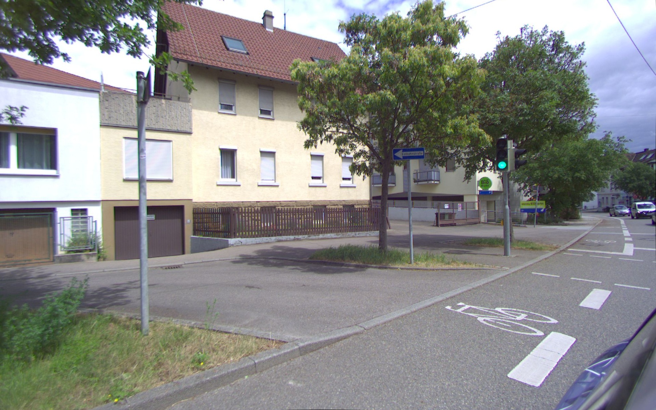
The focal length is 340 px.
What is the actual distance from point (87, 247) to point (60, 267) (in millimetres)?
2666

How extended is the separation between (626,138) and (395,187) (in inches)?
743

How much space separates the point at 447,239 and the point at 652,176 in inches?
2821

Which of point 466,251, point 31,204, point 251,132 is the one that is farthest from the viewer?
point 251,132

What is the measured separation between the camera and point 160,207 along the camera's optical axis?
45.7 feet

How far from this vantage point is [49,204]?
1183 cm

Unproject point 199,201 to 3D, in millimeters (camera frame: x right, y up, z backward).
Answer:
(-5463, -33, -14866)

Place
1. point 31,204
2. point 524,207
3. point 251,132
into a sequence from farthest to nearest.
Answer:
point 524,207, point 251,132, point 31,204

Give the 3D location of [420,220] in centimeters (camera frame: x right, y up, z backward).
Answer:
(758, -146, -2665)

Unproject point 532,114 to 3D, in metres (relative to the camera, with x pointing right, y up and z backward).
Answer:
(6.36, 2.54, -10.31)

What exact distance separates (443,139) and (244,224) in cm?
891

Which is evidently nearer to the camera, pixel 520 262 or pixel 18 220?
pixel 520 262

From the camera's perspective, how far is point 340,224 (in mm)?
15306

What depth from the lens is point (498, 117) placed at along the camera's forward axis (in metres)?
10.1

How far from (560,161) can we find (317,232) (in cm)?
2507

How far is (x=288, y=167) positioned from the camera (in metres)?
17.1

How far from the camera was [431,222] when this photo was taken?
973 inches

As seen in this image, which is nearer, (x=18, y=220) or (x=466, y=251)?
(x=466, y=251)

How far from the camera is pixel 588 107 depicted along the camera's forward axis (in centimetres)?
1185

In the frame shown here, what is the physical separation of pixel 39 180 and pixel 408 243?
13203 mm

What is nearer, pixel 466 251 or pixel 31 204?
pixel 466 251

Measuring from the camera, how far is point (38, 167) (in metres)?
12.0

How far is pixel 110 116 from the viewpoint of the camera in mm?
12808
